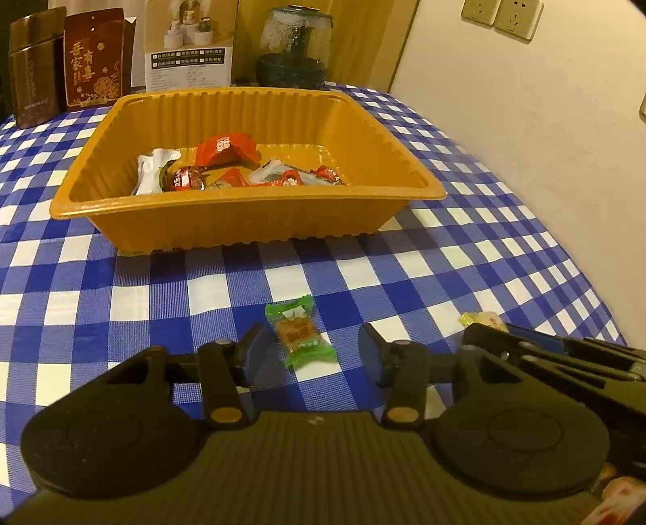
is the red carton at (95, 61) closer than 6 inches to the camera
No
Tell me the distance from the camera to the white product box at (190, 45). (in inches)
12.7 inches
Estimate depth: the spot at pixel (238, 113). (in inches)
11.9 inches
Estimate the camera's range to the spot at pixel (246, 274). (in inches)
8.0 inches
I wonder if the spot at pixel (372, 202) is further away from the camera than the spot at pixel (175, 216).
Yes
